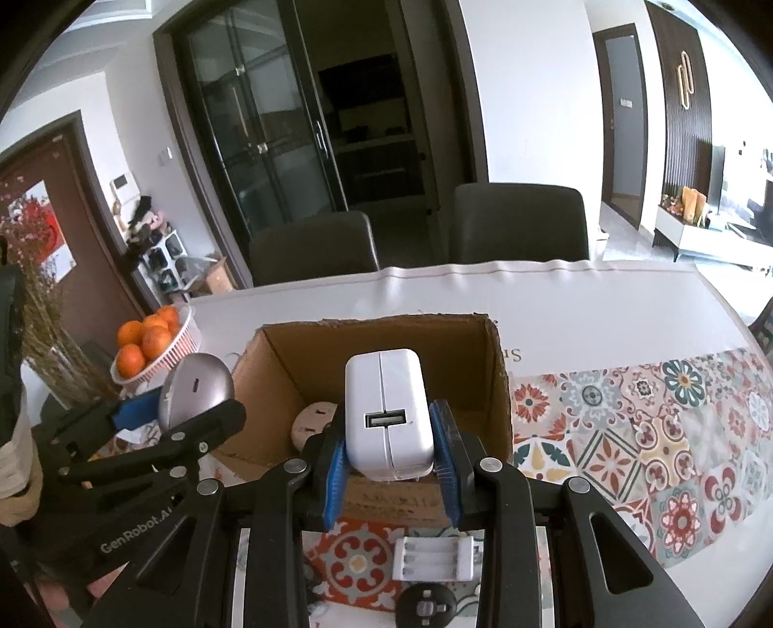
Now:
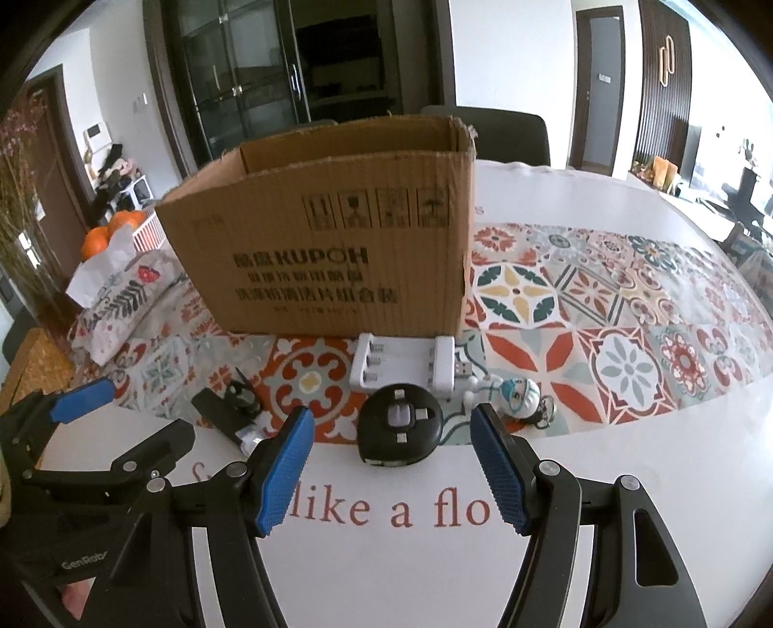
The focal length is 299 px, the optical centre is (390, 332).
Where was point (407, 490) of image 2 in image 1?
out of view
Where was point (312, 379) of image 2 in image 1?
[360, 562]
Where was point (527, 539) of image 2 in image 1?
out of view
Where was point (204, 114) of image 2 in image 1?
[231, 170]
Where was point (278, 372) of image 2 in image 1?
[331, 550]
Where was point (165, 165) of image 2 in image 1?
[196, 220]
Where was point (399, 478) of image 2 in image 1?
out of view
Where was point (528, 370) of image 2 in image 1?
hidden
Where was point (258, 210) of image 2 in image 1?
hidden
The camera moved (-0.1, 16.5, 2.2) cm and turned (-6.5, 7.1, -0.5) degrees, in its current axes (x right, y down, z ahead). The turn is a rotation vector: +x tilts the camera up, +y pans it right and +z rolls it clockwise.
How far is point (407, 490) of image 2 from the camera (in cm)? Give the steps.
Same point in image 1: out of view, so can't triangulate
Depth ≈ 16.8 cm
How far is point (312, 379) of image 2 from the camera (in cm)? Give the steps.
Same point in image 1: (360, 562)
Lens distortion: too large to triangulate
Depth ≈ 22.9 cm
